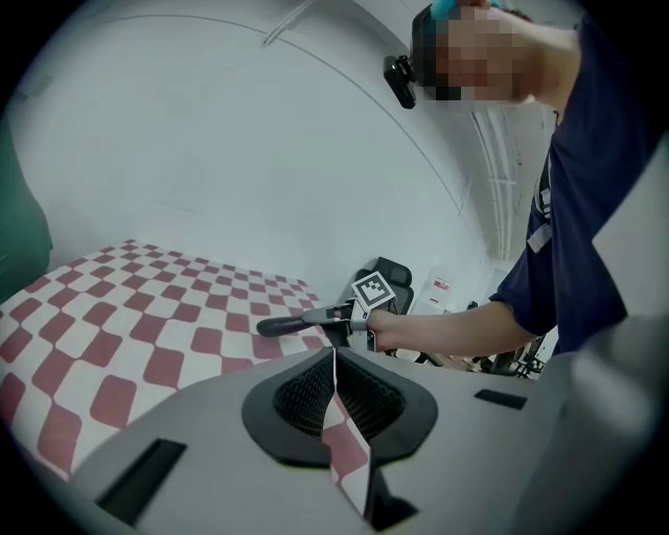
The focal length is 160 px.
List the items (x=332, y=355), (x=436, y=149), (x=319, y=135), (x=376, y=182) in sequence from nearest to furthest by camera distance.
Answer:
(x=332, y=355) → (x=319, y=135) → (x=376, y=182) → (x=436, y=149)

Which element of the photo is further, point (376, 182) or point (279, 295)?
point (376, 182)

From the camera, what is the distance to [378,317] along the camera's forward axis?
27.6cm

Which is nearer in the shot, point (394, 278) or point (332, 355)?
point (332, 355)

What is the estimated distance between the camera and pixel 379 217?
112.6 cm

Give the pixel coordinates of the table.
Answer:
[105, 334]

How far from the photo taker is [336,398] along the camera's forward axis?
279 mm

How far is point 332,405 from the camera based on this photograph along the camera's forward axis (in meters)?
0.260

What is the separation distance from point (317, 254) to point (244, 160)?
2.166ft

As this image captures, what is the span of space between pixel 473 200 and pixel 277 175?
2729mm

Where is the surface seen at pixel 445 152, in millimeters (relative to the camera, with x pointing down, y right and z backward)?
(-1251, 1198, -1257)

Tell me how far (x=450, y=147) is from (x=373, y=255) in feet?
5.222

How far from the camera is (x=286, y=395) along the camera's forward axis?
0.188 feet

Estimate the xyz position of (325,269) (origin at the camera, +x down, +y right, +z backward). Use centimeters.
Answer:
(0.7, -5.9, -104.1)

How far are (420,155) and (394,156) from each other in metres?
0.361

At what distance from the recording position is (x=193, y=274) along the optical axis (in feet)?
1.628

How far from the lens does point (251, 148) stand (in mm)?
615

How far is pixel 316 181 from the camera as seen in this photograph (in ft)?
2.714

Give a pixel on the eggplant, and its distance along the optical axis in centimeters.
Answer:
[283,324], 32.4 centimeters
